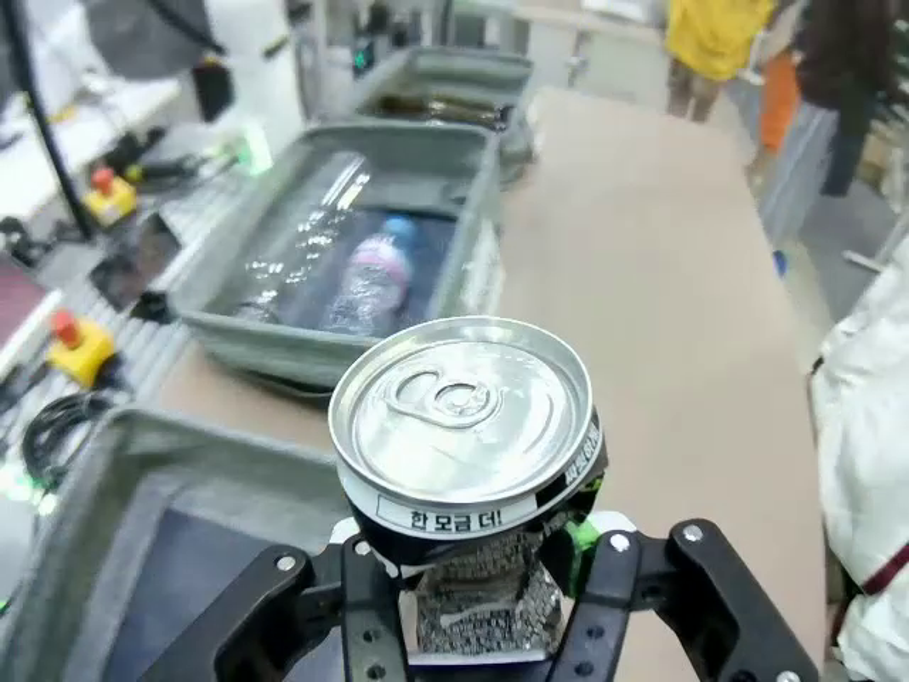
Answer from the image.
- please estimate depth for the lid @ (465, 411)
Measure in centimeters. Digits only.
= 9.9
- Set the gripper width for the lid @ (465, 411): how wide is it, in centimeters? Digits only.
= 5.1
